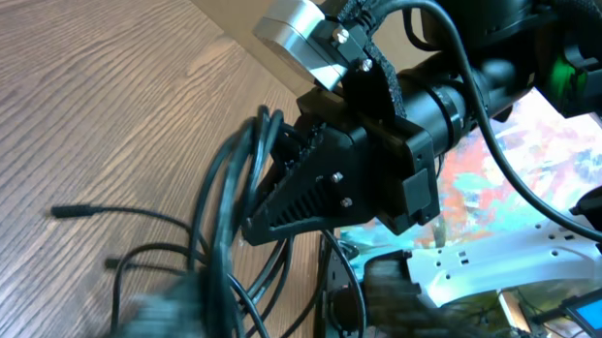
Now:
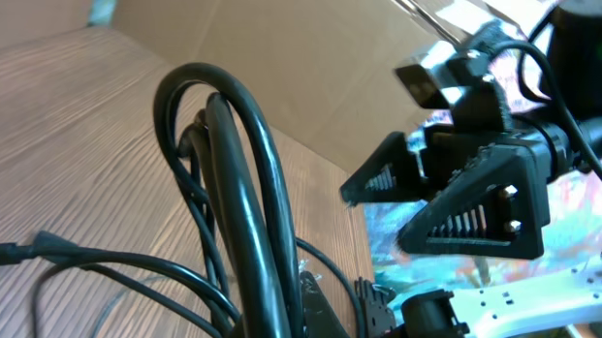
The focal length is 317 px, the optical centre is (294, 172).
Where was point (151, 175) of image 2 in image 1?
[115, 86]
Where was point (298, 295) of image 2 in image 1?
on the gripper
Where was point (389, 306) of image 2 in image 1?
[350, 263]
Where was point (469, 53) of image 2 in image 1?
moved
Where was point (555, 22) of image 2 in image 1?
moved
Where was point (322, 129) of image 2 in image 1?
hidden
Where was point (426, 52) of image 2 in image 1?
moved
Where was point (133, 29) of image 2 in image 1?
out of view
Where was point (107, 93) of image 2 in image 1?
out of view
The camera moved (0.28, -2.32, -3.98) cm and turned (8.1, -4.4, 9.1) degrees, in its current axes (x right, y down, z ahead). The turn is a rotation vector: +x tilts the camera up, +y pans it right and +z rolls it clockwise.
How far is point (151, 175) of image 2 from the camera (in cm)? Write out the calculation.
Same point in image 1: (115, 86)
Lens distortion: small
Without the rotation = (115, 86) rotated by (-8.1, 4.4, -9.1) degrees = (142, 160)
Shift in y = 160 - 175 = -15 px
Pixels from centre = 160 - 172 = -12 px
Depth = (focal length * move down - pixels from centre * move ahead) / shift = (317 * (-2.32) - (-12) * (-3.98)) / (-15) = (-735.44 - 47.76) / (-15) = -783.2 / (-15) = 52.2 cm
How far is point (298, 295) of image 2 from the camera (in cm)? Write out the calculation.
Same point in image 1: it moves with the camera, so can't triangulate
Depth ≈ 7.0 cm
